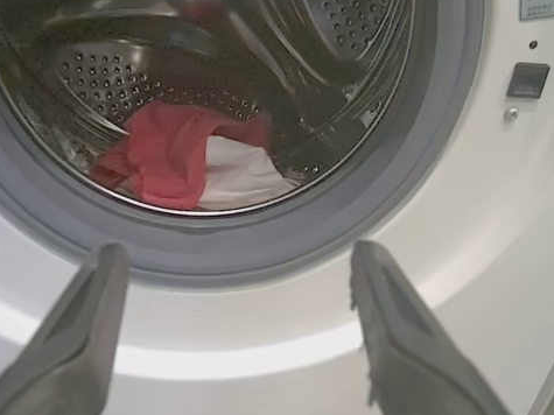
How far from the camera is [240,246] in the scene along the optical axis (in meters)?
0.426

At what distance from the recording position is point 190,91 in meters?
0.687

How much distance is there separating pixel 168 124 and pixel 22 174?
228 mm

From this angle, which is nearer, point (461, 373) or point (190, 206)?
point (461, 373)

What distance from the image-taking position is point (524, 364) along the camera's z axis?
18.99 inches

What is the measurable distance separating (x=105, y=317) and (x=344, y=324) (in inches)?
15.06

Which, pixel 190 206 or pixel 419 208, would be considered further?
pixel 190 206

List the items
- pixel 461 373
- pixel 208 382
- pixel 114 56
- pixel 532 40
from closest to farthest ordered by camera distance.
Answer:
1. pixel 461 373
2. pixel 532 40
3. pixel 208 382
4. pixel 114 56

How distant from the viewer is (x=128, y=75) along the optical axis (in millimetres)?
662

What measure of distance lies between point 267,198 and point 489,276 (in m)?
0.200

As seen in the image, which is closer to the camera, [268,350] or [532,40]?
[532,40]

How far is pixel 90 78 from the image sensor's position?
65.8 centimetres

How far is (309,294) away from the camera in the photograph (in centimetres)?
44.5

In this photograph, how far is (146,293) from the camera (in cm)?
42.8

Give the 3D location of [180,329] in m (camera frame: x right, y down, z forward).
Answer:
(-0.076, 0.095, 0.450)

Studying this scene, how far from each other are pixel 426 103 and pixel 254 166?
205mm

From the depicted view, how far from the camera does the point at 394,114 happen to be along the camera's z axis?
1.287ft

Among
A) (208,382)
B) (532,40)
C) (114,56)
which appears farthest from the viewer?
(114,56)

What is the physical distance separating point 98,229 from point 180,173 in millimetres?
145

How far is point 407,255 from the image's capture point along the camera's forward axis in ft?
1.411

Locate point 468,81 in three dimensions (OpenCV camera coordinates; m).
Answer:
(0.117, -0.078, 0.354)

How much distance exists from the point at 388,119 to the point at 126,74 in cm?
37.5

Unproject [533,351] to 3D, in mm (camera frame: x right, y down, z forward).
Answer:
(208, 117, 475)
